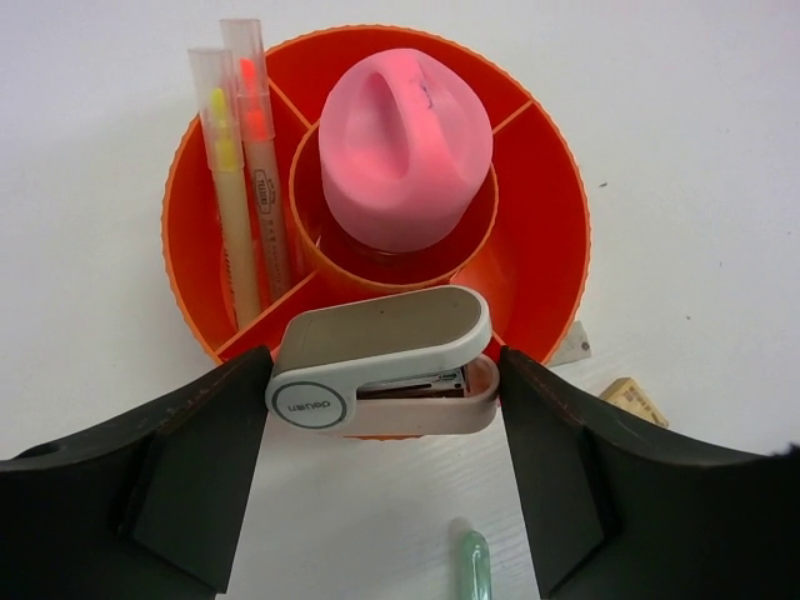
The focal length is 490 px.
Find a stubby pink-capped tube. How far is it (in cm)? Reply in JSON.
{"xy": [404, 124], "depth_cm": 10.8}
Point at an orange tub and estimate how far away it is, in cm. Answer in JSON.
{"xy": [518, 246], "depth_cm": 22.3}
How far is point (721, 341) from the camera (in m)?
0.281
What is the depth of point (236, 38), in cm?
16.4
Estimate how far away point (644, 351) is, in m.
0.273
